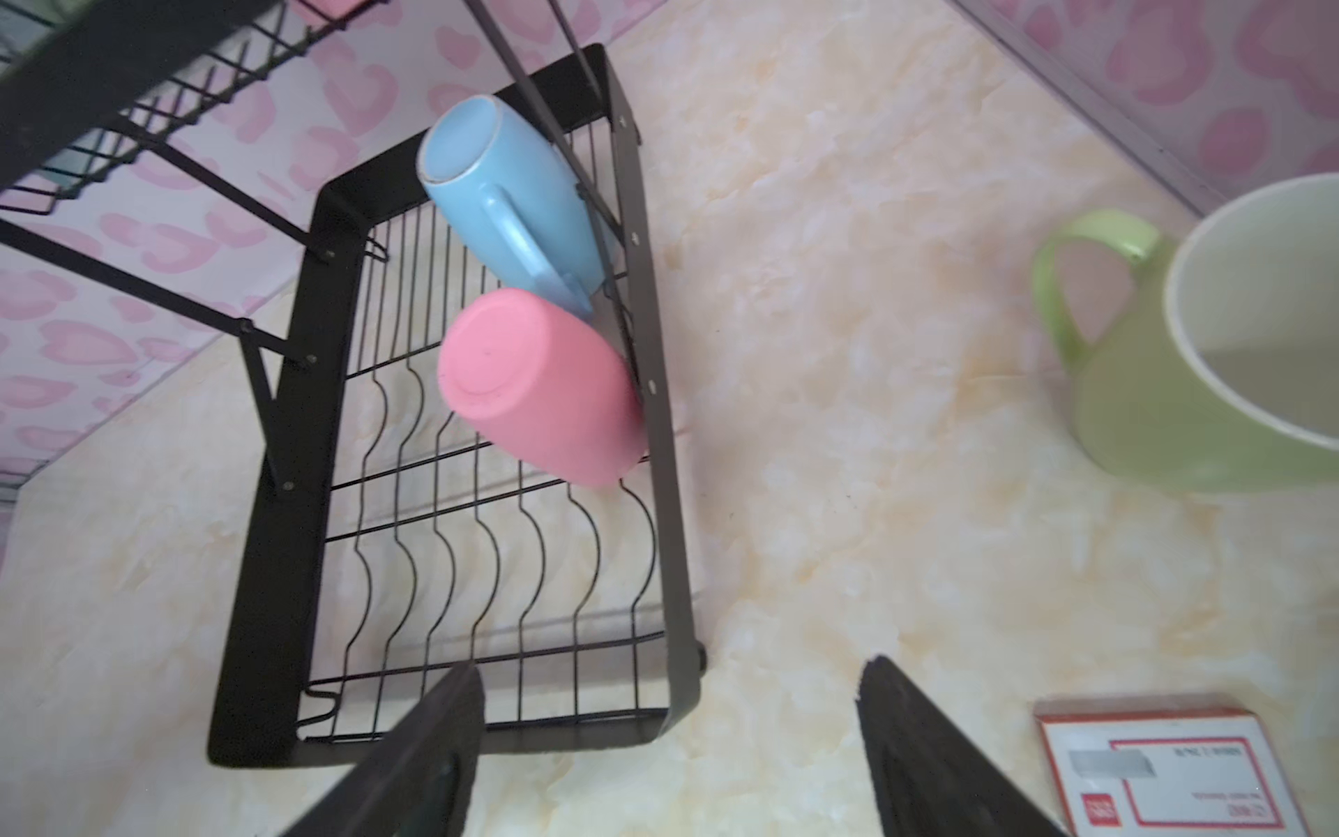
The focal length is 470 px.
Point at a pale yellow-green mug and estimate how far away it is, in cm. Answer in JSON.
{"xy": [1197, 378], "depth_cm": 13.8}
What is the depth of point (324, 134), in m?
0.450
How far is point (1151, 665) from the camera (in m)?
0.198
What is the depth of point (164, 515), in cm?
47.4
